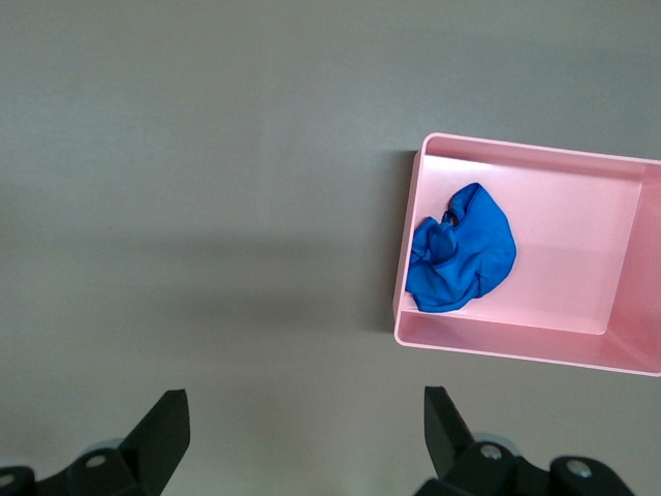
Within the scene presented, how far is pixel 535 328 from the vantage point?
56.1cm

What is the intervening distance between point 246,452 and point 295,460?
77 mm

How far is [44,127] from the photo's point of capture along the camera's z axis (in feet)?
1.76

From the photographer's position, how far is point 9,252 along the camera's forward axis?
56.9 centimetres

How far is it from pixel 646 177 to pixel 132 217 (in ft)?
2.23

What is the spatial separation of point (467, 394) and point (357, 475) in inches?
8.32

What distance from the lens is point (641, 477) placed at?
59.6 centimetres

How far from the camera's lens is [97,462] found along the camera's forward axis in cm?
10.3

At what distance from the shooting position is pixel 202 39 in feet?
1.68

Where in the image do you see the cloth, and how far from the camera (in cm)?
(462, 250), 52.0 cm

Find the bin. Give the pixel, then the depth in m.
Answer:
(579, 258), 0.543 m

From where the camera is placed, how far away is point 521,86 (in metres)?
0.51

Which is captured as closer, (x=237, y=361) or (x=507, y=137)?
(x=507, y=137)

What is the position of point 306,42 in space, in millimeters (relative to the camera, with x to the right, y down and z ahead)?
(-34, -265, 509)

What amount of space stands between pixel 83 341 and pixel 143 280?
5.40 inches

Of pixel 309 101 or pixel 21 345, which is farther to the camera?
pixel 21 345

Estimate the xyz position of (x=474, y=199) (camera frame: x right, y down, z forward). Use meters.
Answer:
(0.184, -0.065, 0.519)

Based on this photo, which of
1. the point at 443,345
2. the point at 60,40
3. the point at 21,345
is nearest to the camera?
the point at 443,345

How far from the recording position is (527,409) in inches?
23.01
